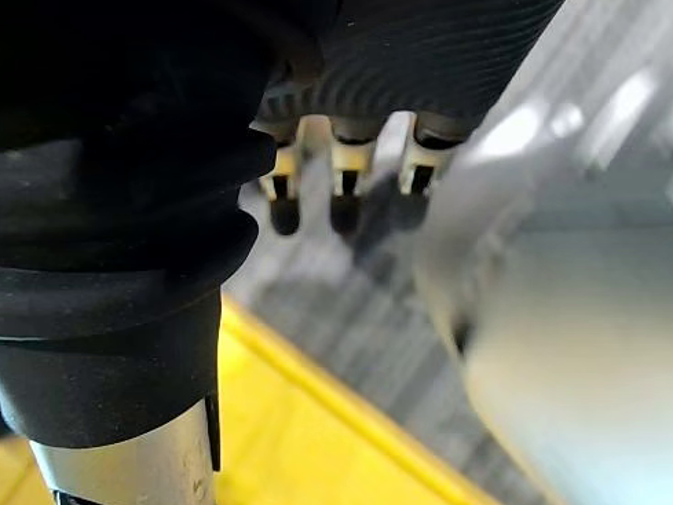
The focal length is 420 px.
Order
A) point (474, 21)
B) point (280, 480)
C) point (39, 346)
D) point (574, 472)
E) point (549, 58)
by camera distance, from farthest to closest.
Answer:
1. point (549, 58)
2. point (280, 480)
3. point (574, 472)
4. point (474, 21)
5. point (39, 346)

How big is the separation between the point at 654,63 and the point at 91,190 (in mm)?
728

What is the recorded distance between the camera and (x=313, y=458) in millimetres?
408

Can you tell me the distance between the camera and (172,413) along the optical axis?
6.2cm

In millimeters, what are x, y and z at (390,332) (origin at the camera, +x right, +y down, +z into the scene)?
(75, 113, 594)

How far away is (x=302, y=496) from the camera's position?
0.408 m

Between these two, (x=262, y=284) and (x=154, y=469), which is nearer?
(x=154, y=469)

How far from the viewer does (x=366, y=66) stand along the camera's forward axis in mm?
80

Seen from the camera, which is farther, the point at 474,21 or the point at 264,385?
the point at 264,385

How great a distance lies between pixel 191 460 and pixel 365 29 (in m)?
0.077

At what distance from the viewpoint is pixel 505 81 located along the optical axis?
0.354 ft

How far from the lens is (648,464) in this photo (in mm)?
107

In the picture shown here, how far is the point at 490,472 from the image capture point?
1.915 ft

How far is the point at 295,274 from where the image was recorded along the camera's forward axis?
1.975 feet

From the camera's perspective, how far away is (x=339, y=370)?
1.954 ft

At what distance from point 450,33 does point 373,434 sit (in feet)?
1.332

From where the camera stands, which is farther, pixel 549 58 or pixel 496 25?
pixel 549 58

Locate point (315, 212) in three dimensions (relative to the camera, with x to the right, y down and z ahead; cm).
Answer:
(-3.0, -5.7, 60.2)

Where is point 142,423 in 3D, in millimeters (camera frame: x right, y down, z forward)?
(-29, 25, 58)

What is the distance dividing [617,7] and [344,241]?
0.453 meters

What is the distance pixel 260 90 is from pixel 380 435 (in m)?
0.419

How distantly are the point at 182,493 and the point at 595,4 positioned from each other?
0.721 metres

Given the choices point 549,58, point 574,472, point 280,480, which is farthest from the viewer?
point 549,58
